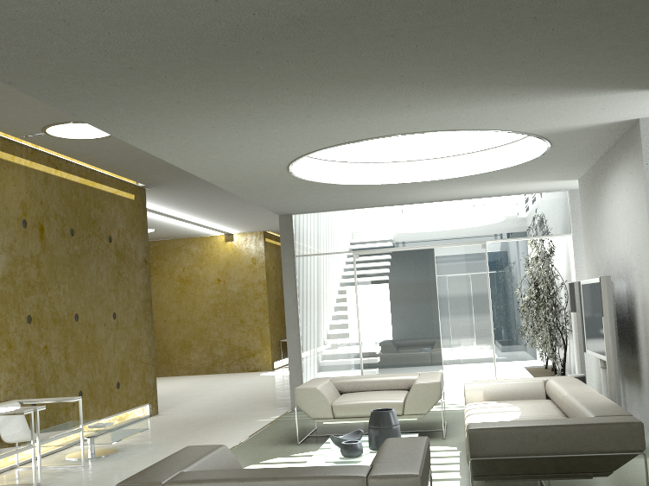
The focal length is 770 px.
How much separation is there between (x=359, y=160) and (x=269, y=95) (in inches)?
145

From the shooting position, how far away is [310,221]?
10611mm

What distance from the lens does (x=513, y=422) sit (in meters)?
4.63

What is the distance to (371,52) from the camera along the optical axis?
13.6 feet

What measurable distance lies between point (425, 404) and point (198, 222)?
30.1ft

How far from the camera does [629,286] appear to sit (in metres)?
6.88

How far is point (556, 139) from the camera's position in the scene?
676 centimetres

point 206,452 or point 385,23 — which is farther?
point 206,452

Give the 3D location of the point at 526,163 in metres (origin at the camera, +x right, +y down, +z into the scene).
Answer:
(2.07, -0.81, 7.88)

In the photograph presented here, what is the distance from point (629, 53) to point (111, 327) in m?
7.32

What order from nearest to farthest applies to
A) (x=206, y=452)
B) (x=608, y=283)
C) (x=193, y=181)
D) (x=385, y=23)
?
(x=385, y=23)
(x=206, y=452)
(x=608, y=283)
(x=193, y=181)

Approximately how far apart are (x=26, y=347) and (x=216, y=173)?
2720 mm

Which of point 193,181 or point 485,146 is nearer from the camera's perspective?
point 485,146

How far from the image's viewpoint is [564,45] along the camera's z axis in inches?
167

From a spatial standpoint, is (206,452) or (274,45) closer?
(274,45)

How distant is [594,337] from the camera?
7.53m

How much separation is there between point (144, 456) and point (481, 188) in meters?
5.01

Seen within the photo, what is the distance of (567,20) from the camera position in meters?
3.86

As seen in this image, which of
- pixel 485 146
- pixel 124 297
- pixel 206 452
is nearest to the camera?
pixel 206 452

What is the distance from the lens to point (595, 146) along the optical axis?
7199 millimetres

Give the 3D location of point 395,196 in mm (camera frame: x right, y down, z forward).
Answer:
(886, -581, 9606)

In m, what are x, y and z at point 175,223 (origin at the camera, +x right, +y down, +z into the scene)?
(-3.01, -0.40, 15.57)

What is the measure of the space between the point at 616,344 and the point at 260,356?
1228 centimetres
